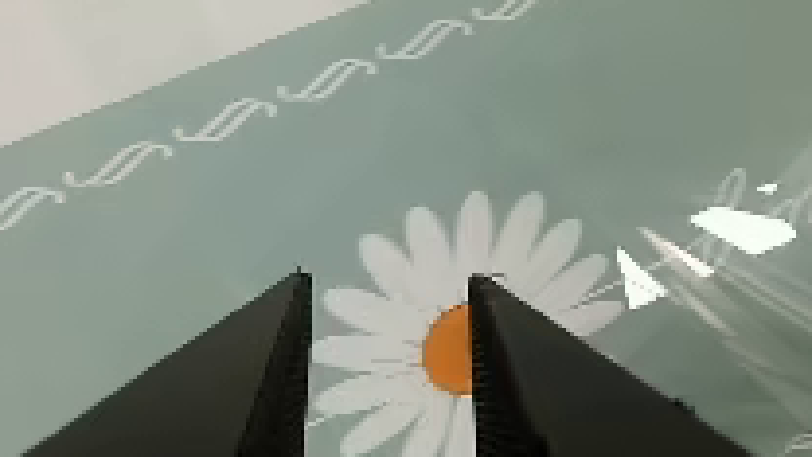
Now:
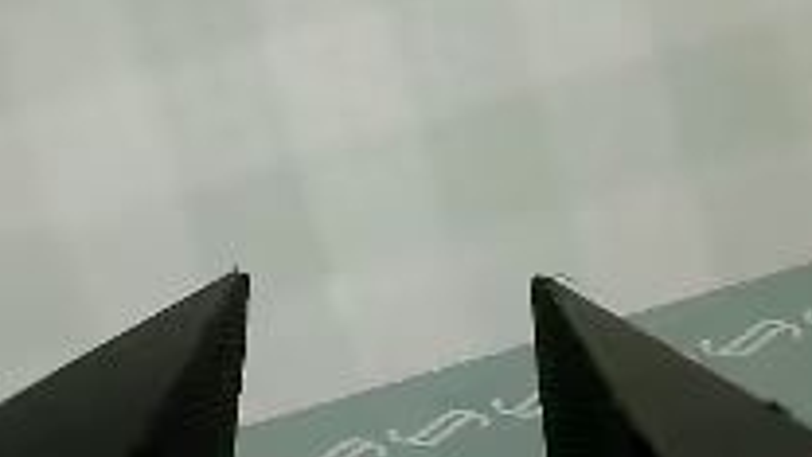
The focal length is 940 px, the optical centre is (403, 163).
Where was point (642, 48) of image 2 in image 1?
out of view
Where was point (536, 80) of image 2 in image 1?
out of view
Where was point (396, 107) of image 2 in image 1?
out of view
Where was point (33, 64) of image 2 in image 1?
out of view
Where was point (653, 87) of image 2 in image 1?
out of view
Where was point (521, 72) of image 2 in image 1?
out of view
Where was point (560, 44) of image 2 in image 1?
out of view
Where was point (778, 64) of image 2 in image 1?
out of view
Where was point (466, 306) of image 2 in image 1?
out of view
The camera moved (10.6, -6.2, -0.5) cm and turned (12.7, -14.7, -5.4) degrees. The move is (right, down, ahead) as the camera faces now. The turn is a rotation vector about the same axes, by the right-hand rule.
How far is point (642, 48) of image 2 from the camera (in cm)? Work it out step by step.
Same point in image 1: out of view, so can't triangulate
Estimated depth: about 28.6 cm
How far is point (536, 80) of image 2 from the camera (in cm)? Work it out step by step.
Same point in image 1: out of view, so can't triangulate
Estimated depth: about 28.6 cm
